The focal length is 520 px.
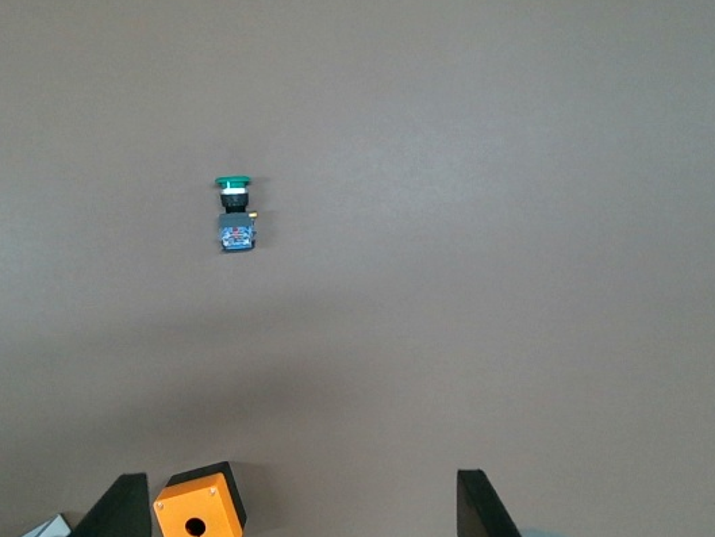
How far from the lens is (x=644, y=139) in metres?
0.585

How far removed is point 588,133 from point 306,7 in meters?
0.333

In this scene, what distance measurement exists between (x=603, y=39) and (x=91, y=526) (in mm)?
640

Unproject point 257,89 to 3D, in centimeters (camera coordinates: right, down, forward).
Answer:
(-10.8, -19.2, 56.8)

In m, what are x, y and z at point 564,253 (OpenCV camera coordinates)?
(0.230, -0.016, 0.591)

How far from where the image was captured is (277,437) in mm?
596

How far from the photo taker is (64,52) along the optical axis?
0.557 meters

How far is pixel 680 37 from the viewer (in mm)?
578

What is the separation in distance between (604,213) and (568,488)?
32.2 centimetres

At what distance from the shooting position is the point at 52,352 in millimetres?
579

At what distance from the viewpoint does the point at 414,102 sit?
57.4cm

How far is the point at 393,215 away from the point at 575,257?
0.208 metres

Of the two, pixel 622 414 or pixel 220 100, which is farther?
pixel 622 414

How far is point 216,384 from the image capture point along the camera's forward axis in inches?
23.17

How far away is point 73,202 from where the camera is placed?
56.8 centimetres

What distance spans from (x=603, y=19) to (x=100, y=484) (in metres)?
0.768

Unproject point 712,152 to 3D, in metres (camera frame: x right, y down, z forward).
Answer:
(0.389, -0.127, 0.588)

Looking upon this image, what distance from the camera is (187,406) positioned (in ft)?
1.932

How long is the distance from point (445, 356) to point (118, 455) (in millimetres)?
397
